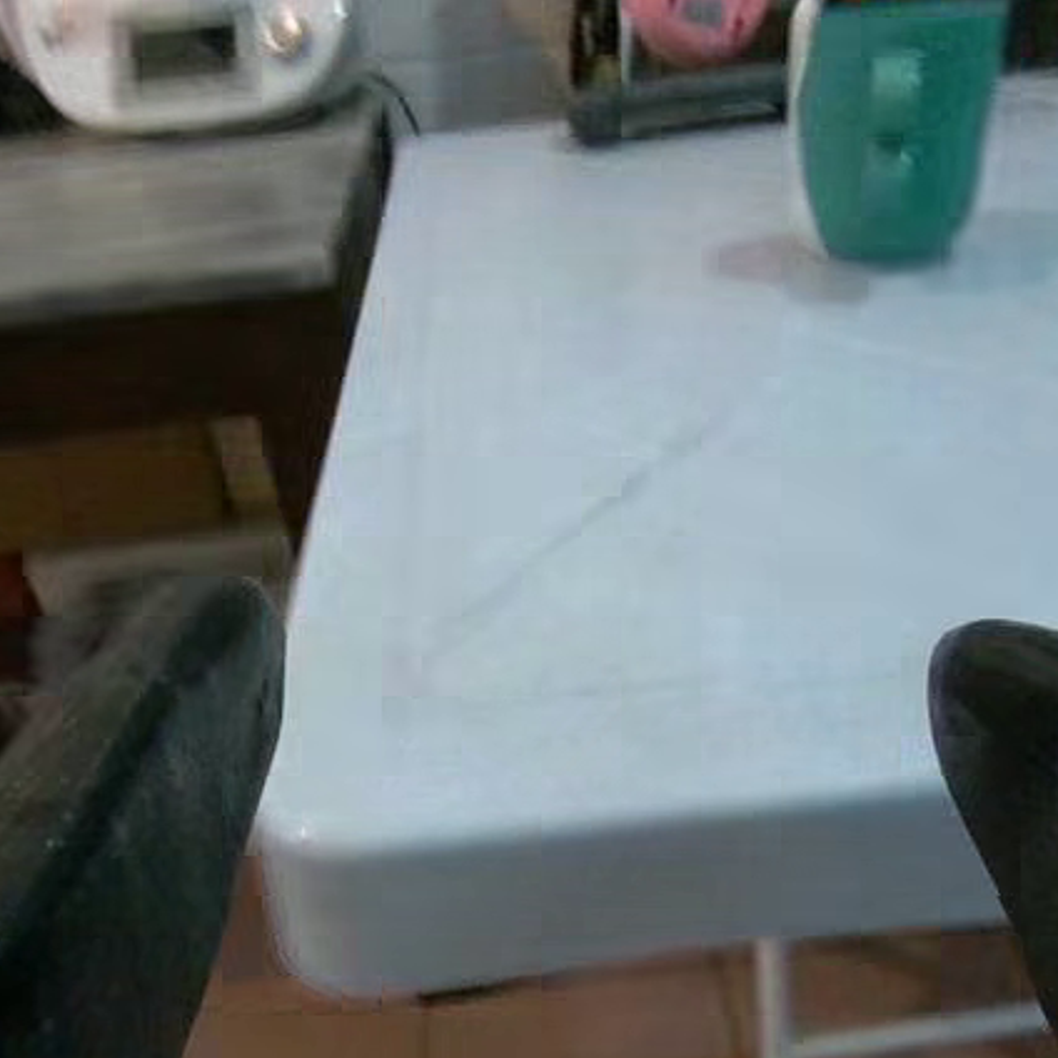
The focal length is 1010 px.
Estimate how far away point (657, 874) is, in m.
0.19
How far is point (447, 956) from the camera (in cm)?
20.3
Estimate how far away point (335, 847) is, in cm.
19.3
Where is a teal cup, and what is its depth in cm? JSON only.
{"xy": [892, 131], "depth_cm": 37.3}
